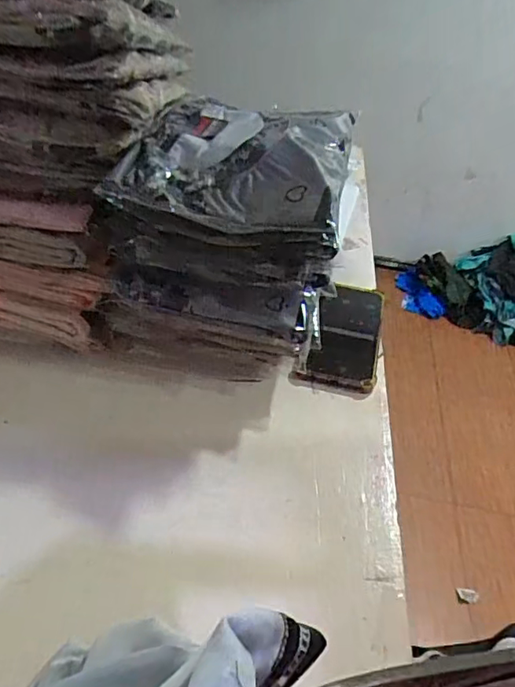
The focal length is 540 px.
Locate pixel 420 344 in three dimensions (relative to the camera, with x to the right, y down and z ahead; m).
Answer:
(0.591, 0.004, 1.977)

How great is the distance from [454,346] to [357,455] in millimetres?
1641

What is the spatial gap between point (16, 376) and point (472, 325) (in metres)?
1.861

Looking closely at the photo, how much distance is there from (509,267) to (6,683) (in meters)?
2.077

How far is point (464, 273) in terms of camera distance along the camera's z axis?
207.2cm

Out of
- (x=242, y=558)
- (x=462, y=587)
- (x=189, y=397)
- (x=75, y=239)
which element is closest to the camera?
(x=242, y=558)

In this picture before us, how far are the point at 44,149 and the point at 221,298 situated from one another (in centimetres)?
18.5

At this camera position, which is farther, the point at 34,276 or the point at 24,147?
the point at 34,276

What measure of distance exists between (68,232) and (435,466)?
1389 millimetres

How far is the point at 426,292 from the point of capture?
2090 mm

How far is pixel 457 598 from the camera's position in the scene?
1.301 meters

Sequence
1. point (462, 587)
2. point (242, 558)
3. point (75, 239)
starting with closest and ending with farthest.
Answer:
point (242, 558)
point (75, 239)
point (462, 587)

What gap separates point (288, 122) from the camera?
1.560 ft

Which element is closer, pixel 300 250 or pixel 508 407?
pixel 300 250

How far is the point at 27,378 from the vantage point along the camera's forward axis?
0.506 m

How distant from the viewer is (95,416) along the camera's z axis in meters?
0.485

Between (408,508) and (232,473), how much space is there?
3.784 ft

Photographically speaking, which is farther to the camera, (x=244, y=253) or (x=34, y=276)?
(x=34, y=276)

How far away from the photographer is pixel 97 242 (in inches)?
18.17

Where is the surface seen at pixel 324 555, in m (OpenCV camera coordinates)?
(0.050, 0.159, 0.408)

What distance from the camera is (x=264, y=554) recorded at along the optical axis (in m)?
0.405

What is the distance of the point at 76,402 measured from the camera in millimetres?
492

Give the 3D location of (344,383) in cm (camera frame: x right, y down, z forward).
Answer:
(8.7, 4.0, 54.0)
